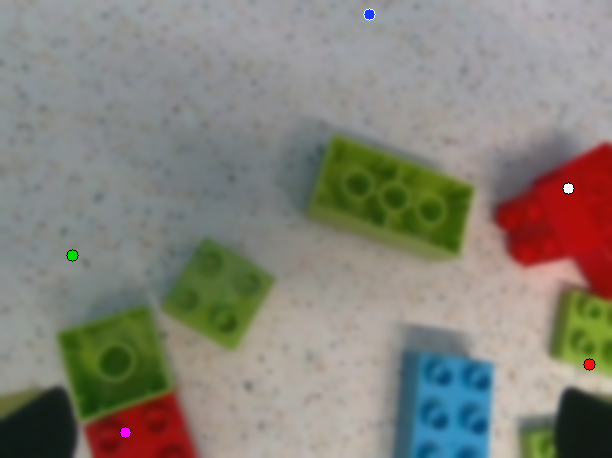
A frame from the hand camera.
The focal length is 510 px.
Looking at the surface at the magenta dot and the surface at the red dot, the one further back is the surface at the red dot.
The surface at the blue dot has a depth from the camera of 24.4 centimetres.
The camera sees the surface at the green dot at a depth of 19.9 centimetres.
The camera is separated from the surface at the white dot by 20.8 centimetres.
